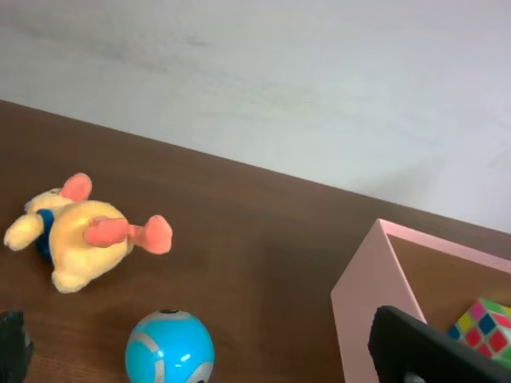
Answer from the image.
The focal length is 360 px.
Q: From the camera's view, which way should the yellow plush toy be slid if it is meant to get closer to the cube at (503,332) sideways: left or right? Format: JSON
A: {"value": "right"}
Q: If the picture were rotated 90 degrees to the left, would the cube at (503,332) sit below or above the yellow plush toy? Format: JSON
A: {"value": "above"}
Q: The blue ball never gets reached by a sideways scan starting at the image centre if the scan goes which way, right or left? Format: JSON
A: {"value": "right"}
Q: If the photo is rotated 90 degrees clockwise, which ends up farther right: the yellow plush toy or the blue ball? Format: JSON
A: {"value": "the yellow plush toy"}
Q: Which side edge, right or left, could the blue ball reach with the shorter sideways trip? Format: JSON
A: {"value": "left"}
